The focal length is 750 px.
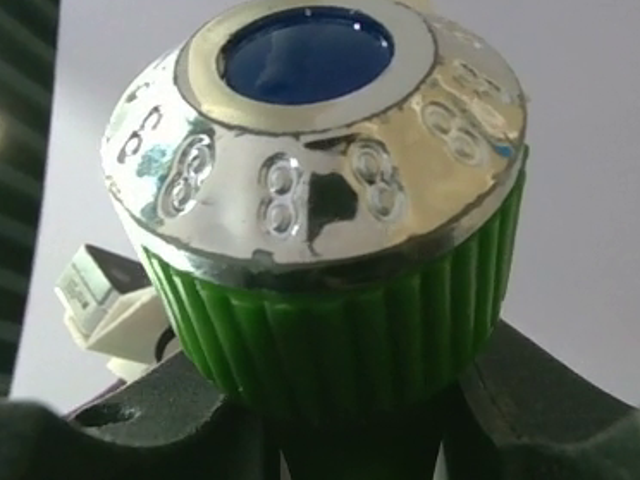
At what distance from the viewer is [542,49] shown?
644 mm

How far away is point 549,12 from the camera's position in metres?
0.65

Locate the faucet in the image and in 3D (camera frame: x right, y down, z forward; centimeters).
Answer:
(334, 202), at (0.1, -0.3, 6.7)

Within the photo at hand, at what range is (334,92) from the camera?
0.07 meters

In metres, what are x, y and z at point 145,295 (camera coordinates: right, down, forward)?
(-0.072, 0.022, 0.317)

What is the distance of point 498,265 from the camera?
0.259ft

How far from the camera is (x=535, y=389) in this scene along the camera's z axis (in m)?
0.08

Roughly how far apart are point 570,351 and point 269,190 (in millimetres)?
551

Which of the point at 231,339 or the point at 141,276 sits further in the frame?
the point at 141,276

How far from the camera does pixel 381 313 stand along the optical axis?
0.07 meters

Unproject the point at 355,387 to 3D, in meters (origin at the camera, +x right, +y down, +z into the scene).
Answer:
(0.004, 0.015, 0.078)

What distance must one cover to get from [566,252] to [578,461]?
22.86 inches

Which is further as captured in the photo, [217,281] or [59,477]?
[217,281]

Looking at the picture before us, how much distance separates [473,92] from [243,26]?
0.03m

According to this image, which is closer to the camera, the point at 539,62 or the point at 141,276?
the point at 141,276

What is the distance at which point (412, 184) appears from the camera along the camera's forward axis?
0.07 m

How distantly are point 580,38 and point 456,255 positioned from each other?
63.0 centimetres

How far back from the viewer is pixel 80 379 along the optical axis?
724mm
